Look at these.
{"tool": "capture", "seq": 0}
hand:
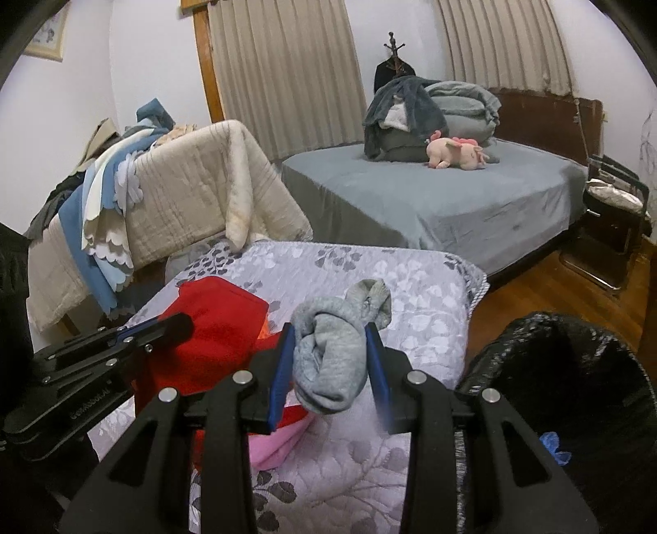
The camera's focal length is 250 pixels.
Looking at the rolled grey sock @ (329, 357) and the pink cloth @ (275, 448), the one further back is the pink cloth.
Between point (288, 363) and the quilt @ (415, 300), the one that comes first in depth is point (288, 363).
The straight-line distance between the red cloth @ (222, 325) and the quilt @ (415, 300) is 25.3 centimeters.
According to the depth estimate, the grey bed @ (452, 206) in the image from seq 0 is 67.8 centimeters from the camera.
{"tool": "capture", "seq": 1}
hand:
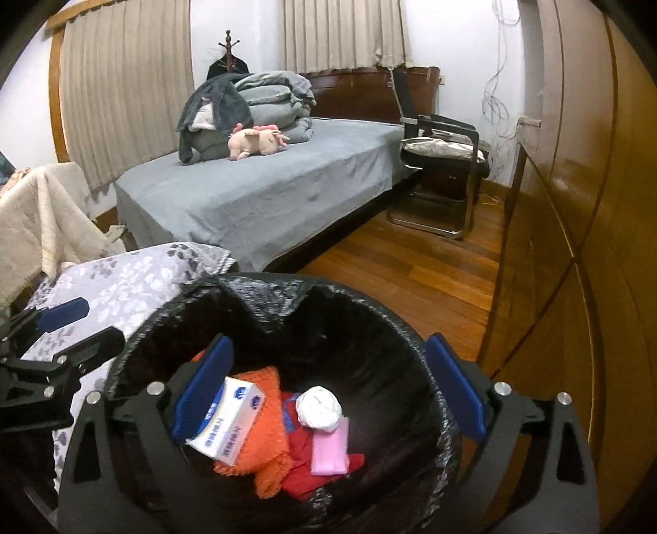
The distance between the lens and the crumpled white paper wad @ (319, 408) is 25.1 centimeters.
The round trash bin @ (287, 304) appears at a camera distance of 27.8 centimeters.
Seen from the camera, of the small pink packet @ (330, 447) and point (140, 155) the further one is point (140, 155).
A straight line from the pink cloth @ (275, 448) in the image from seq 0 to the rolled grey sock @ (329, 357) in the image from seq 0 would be 15.9 centimeters long.
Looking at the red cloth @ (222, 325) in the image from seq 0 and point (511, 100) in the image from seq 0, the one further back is point (511, 100) in the image from seq 0.
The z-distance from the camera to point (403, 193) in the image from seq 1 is 173.1 centimeters.
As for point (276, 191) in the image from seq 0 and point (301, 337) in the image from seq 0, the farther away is point (276, 191) in the image from seq 0.
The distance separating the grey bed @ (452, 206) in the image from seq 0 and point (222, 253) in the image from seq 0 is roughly 65.2 centimeters.
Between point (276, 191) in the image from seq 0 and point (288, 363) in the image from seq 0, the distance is 60.7 centimeters.
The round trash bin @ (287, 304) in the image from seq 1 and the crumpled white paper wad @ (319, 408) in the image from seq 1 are 12.5 centimeters apart.
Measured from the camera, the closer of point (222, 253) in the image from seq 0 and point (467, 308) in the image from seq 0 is point (467, 308) in the image from seq 0.
